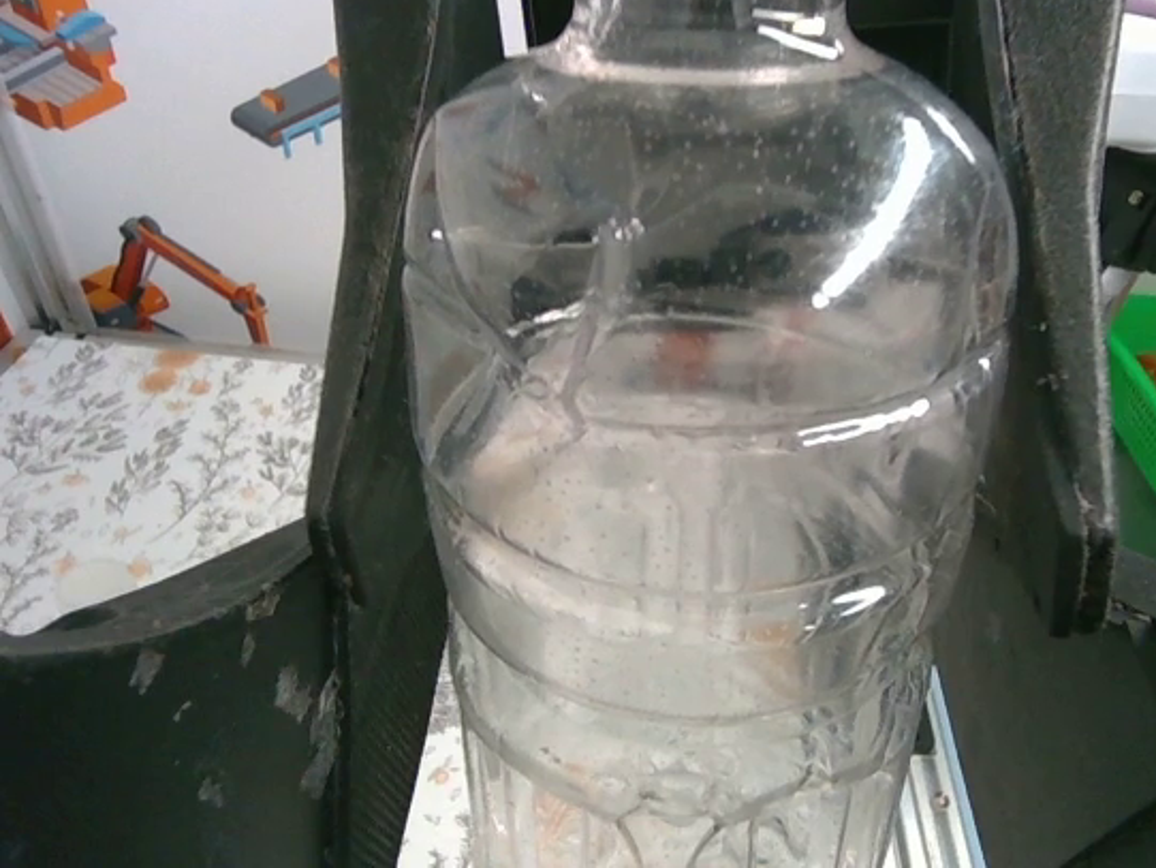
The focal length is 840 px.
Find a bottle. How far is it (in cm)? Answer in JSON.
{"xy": [710, 242], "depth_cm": 7.3}
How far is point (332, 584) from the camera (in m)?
0.090
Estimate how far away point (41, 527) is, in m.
0.623
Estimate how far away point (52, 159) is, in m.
0.751
